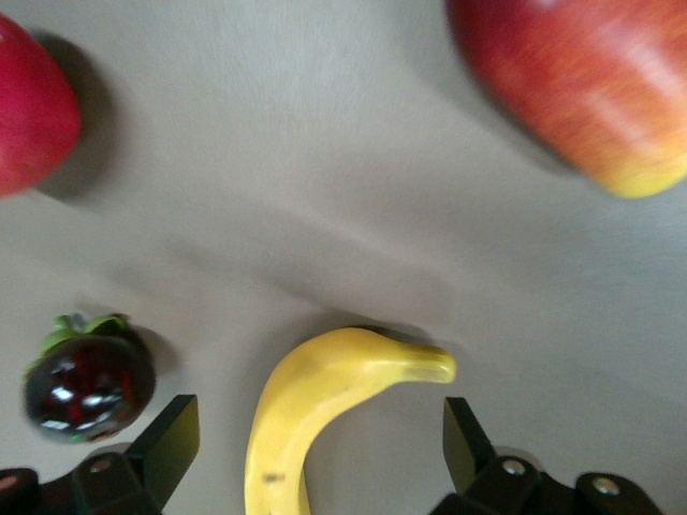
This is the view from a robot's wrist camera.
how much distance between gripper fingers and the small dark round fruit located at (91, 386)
123 millimeters
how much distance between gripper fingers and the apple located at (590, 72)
153 millimeters
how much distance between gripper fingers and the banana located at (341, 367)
37 millimeters
